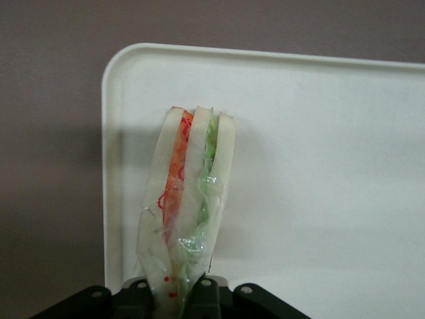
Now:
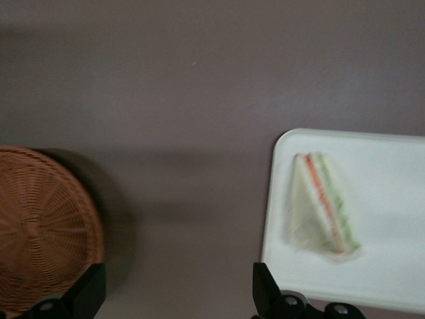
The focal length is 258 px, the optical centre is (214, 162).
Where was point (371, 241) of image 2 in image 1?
[290, 252]
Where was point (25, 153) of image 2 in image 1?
out of view
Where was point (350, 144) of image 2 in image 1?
[247, 76]
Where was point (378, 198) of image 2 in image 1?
[301, 177]
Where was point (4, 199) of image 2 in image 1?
out of view
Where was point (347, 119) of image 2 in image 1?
[241, 26]
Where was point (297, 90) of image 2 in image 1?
out of view
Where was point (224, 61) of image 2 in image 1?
out of view
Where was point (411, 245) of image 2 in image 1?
[354, 256]
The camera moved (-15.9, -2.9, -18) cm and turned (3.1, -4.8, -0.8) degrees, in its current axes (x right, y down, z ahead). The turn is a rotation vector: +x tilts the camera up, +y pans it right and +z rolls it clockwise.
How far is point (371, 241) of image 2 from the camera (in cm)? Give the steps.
In image 1: (290, 252)
Lens distortion: small
With the camera's turn undone = (290, 252) rotated by (-3.1, 4.8, 0.8) degrees = (315, 272)
Shift in x = 315 - 371 = -56 px
Pixels from centre = 315 - 214 = 101 px
Depth = (focal length * move right - pixels from centre * move ahead) / shift = (258 * (-15.9) - 101 * (-18)) / (-56) = (-4102.2 - (-1818)) / (-56) = -2284.2 / (-56) = 40.8 cm
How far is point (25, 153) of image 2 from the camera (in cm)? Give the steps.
In image 1: out of view, so can't triangulate
Depth ~ 39.5 cm
